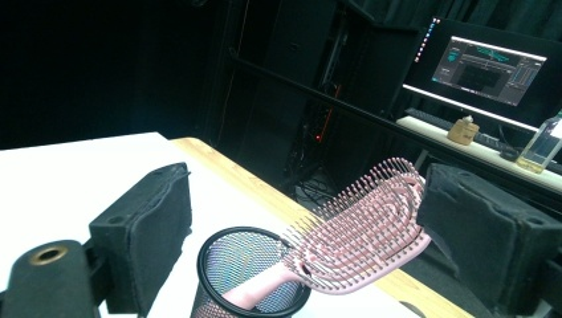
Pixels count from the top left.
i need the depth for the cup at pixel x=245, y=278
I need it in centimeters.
25.7 centimeters
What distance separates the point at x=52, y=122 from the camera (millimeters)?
1057 millimeters
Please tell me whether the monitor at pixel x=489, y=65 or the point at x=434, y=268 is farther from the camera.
the point at x=434, y=268
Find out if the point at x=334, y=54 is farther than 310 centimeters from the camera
no
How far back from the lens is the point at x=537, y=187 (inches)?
32.2 inches
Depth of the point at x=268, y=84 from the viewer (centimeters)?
138.6 centimeters
